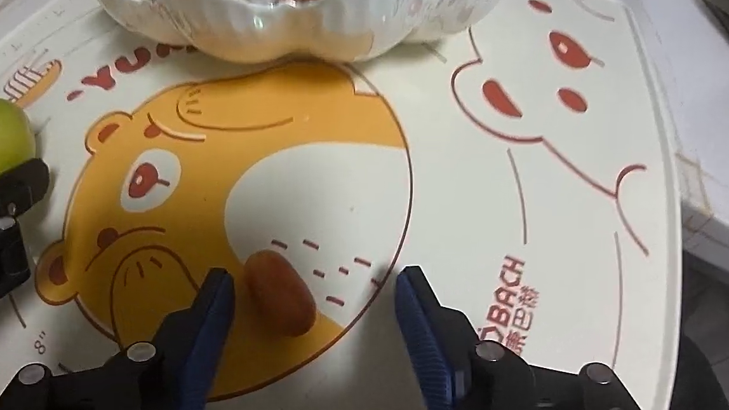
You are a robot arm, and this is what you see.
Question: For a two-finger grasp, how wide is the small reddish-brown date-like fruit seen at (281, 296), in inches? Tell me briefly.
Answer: The small reddish-brown date-like fruit seen at (281, 296): about 0.7 inches.

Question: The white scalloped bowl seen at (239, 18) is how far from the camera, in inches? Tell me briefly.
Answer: Maybe 5.1 inches.

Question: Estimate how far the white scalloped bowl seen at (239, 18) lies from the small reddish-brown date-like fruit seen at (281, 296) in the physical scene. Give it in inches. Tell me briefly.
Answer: Straight line: 3.7 inches.

